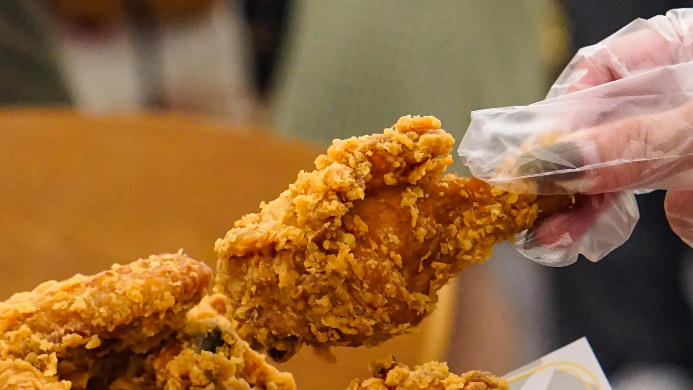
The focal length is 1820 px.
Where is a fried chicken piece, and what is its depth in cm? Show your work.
Pixel: (362, 241)
Endpoints: (231, 308), (567, 200)
Size in the image = √((567 - 231)² + (308 - 200)²) = 353 px
Real size ≈ 12.0 cm
Distance from the camera = focal length · real size / size in the image = 1820 · 12.0 / 353 = 61.9 cm
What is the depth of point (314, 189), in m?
0.61
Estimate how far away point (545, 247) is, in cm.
63.3
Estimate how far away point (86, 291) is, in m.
0.66
